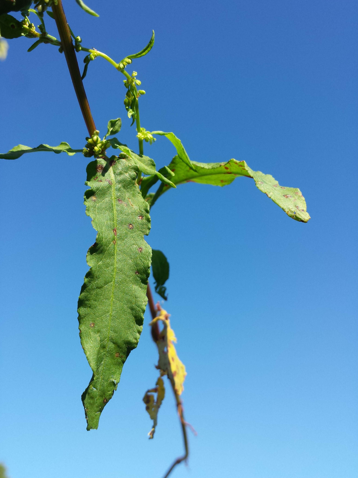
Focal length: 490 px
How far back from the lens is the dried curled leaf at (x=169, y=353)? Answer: 223 mm
